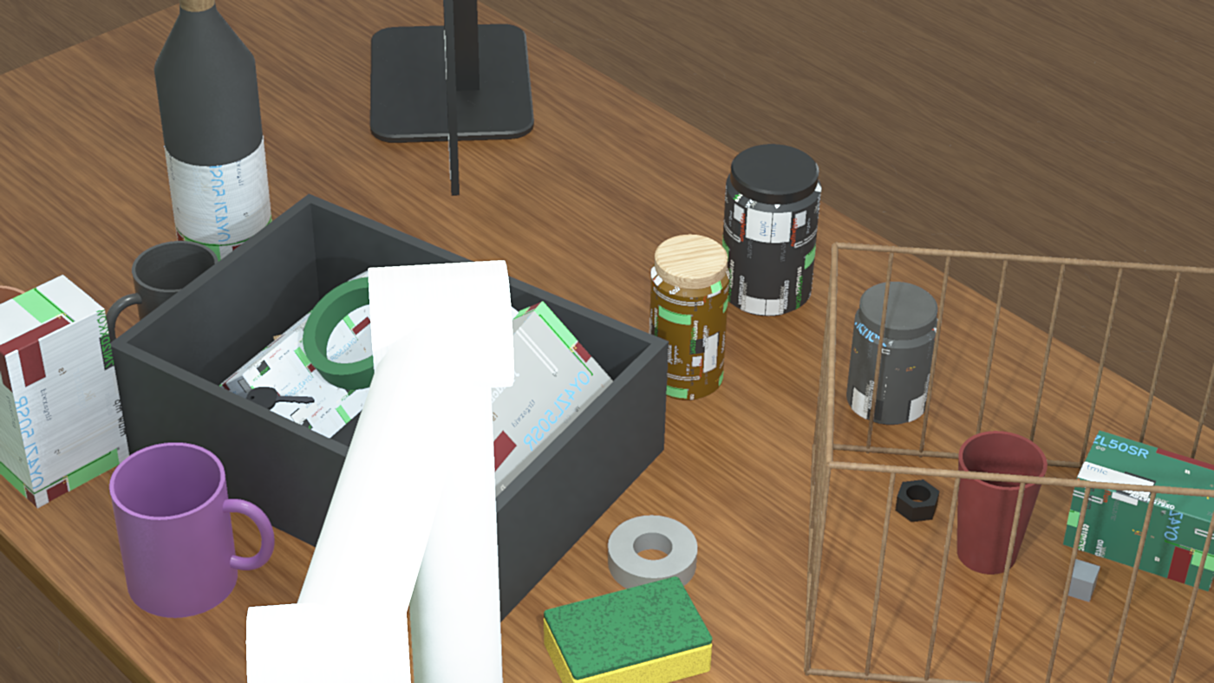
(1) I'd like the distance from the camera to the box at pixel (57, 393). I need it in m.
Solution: 1.74 m
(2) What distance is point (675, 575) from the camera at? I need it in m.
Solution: 1.71 m
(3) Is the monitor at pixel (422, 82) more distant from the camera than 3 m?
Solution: no
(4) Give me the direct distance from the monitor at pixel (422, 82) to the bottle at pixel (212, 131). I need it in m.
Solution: 0.44 m
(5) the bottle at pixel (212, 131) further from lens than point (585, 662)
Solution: yes
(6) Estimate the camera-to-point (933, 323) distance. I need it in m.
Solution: 1.83 m
